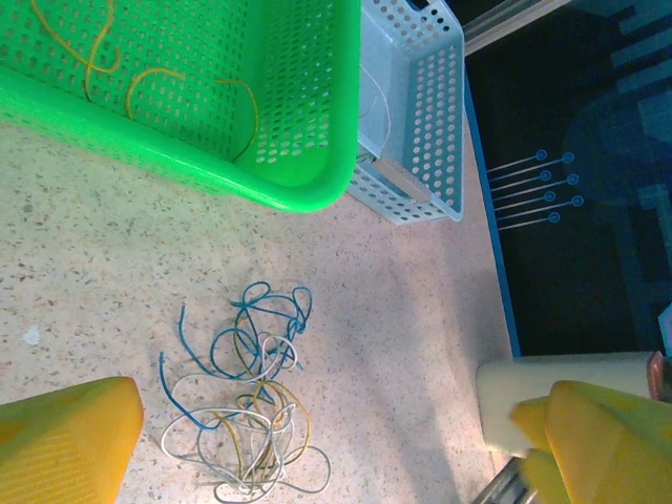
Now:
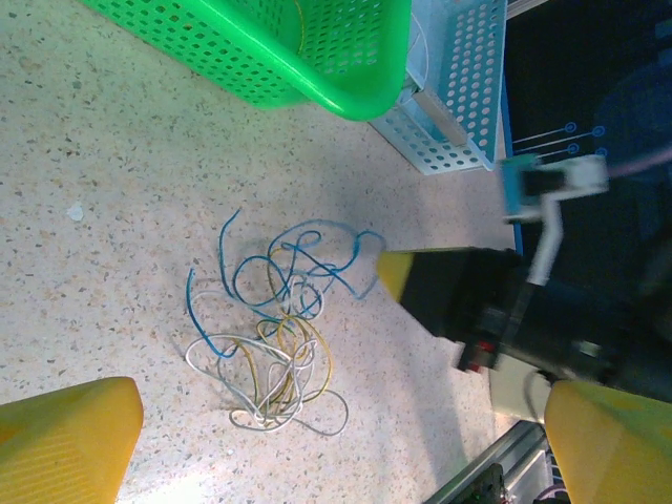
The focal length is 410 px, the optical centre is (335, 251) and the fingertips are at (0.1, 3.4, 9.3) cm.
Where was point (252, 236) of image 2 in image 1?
[219, 323]
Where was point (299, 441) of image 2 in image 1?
out of view
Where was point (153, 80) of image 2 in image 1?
[107, 187]
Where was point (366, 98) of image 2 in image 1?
[316, 187]
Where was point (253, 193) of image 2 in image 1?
[218, 280]
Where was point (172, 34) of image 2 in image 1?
[117, 153]
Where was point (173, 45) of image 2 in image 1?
[122, 158]
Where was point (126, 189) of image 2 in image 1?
[84, 302]
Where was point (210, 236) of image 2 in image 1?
[174, 332]
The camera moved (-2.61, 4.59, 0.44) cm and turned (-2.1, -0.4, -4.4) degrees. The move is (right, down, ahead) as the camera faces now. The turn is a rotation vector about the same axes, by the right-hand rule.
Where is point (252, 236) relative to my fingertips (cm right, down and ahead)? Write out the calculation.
In image 1: (219, 323)
Lens distortion: small
Without the rotation = (219, 323) rotated by (2.1, 0.4, 4.4) degrees = (218, 299)
Shift in y = 299 - 236 = 63 px
Pixels from centre = 299 - 251 = 48 px
Depth = (focal length × move down - pixels from centre × move ahead) / shift = (410 × 4.59 - 48 × 0.44) / 63 = (1881.9 - 21.12) / 63 = 1860.78 / 63 = 29.5 cm
Right of the camera = (x - centre x) × depth / focal length = (252 - 335) × 29.5 / 410 = -6.0 cm
Down from the camera = (y - centre y) × depth / focal length = (236 - 251) × 29.5 / 410 = -1.1 cm
Offset = (right, down, depth) - fingertips = (-6.0, -1.1, 29.5) - (0.1, 3.4, 9.3) = (-6.1, -4.5, 20.2) cm
Between the fingers? no
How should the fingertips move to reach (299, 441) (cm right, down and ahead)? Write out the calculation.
In image 1: out of view, so can't triangulate
Depth by eye ≈ 31.0 cm
Right of the camera ≈ -2.8 cm
Down from the camera ≈ 14.5 cm
Offset = (right, down, depth) - fingertips = (-2.8, 14.5, 31.0) - (0.1, 3.4, 9.3) = (-2.9, 11.1, 21.7) cm
Between the fingers? no
